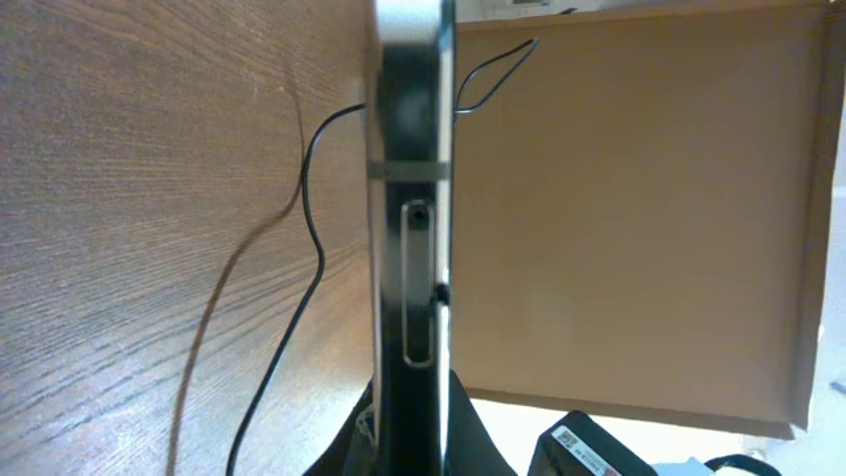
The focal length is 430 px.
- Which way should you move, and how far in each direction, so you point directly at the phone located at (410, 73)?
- left by 0.1 cm, then up by 6.7 cm
